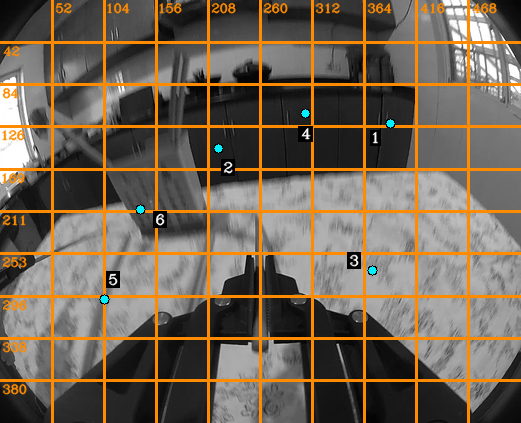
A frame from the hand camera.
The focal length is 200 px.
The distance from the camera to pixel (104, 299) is 0.21 meters.
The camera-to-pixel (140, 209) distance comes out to 0.28 meters.
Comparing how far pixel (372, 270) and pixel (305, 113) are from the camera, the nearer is pixel (372, 270).
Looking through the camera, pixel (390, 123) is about 1.24 meters away.
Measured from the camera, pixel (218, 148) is 1.38 meters away.
